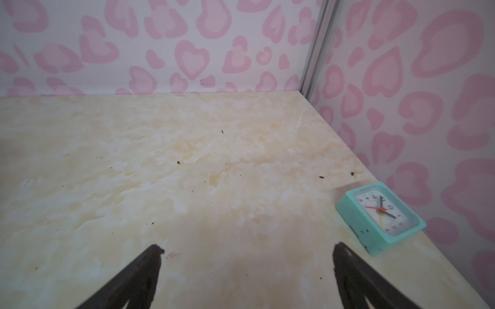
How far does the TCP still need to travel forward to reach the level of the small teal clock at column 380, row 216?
Approx. 79 millimetres
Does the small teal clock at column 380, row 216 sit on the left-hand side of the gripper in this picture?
Nope
